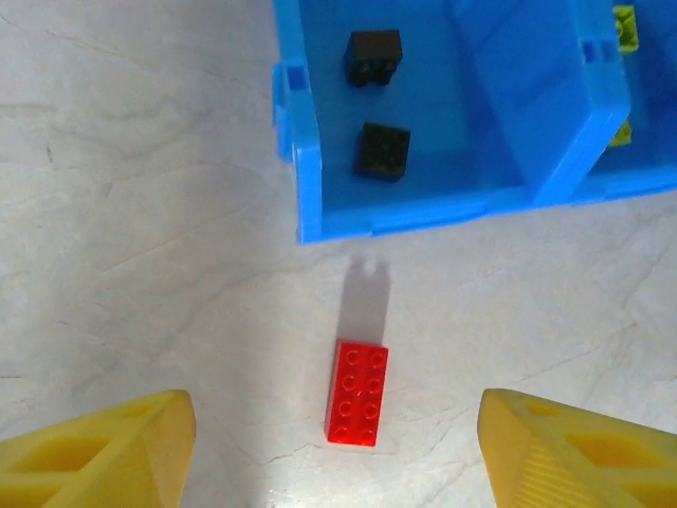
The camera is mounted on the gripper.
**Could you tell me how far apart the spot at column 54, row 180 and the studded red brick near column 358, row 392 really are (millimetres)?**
Looks like 236 millimetres.

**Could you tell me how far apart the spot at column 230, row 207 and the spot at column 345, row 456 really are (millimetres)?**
Looks like 184 millimetres.

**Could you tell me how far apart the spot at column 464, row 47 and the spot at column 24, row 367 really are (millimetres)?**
Looks like 360 millimetres.

